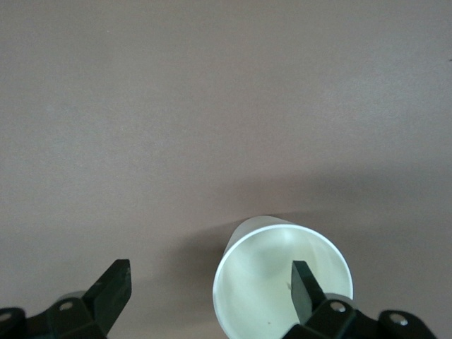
does the cup near (253, 306) fall within 10 cm of gripper tips
yes
